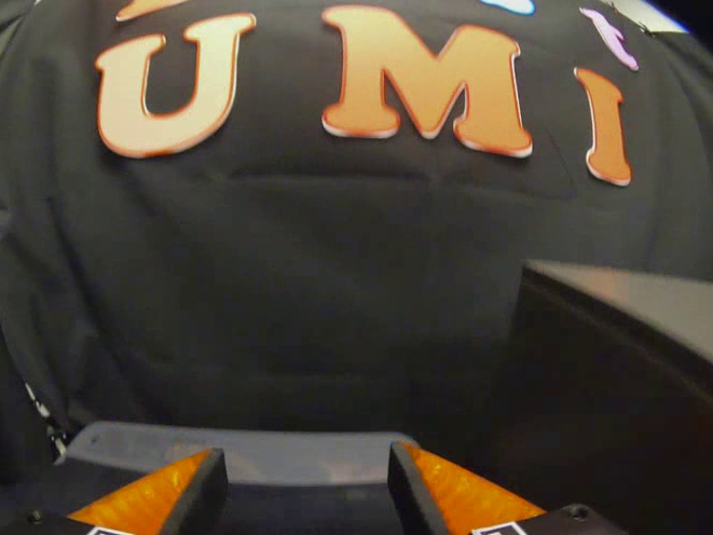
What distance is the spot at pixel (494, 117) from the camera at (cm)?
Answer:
60 cm
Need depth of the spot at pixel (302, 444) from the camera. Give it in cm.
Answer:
34 cm
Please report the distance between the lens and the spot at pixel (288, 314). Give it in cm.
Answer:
65 cm
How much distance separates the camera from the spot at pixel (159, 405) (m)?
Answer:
0.68 m
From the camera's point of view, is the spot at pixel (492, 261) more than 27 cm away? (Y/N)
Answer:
Y
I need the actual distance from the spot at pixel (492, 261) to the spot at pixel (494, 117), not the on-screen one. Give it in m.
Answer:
0.33 m
